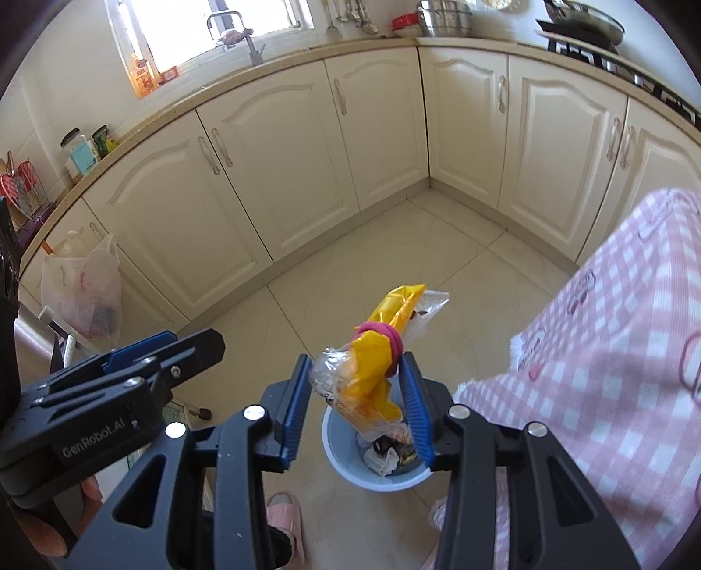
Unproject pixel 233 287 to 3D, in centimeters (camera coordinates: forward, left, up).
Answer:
(98.7, 47.0, 2.2)

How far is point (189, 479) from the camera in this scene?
0.050 m

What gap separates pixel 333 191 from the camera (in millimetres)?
991

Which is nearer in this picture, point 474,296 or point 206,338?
point 206,338

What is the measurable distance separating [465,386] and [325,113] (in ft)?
2.862

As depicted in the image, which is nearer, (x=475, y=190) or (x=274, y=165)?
(x=274, y=165)

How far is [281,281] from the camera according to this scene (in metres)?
1.078

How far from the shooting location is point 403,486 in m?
0.373

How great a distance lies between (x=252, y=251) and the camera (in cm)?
94.4

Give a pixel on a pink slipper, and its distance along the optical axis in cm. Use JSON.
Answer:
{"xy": [286, 521], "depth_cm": 49.4}

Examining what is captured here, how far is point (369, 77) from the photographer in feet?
2.393

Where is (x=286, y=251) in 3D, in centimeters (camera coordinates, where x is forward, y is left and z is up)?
(103.9, 26.5, 16.8)

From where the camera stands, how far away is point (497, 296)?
851mm

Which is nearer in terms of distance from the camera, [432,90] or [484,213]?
[432,90]

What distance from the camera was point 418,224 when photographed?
3.716 feet

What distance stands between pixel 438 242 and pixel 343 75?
29.04 inches

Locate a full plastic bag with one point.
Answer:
[83, 290]

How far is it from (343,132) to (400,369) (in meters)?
0.948

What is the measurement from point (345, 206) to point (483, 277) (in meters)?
0.614
